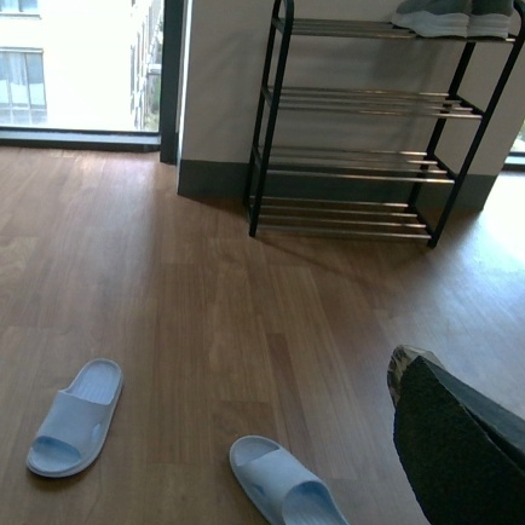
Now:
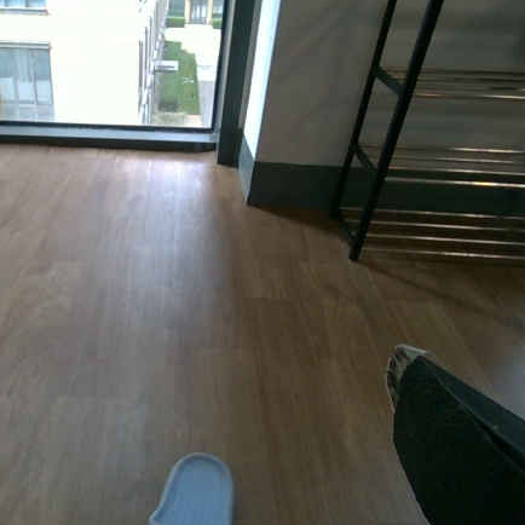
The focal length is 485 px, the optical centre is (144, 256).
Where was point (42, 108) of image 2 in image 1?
[36, 110]
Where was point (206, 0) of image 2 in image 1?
hidden
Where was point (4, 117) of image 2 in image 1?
out of view
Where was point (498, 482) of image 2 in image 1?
on the gripper
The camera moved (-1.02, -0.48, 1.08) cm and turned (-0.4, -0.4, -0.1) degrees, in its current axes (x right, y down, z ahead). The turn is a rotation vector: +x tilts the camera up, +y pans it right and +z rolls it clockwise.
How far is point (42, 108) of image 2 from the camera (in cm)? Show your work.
Match in image 1: (36, 110)
Lens distortion: small
With the camera's turn undone = (36, 110) rotated by (0.4, 0.4, 0.1) degrees = (40, 106)
Shift in x = 40 − 42 = -2 px, too small to triangulate
Estimated depth ≈ 160.6 cm
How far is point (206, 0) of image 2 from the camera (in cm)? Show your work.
Match in image 1: hidden, so can't triangulate
Estimated depth ≈ 146.6 cm
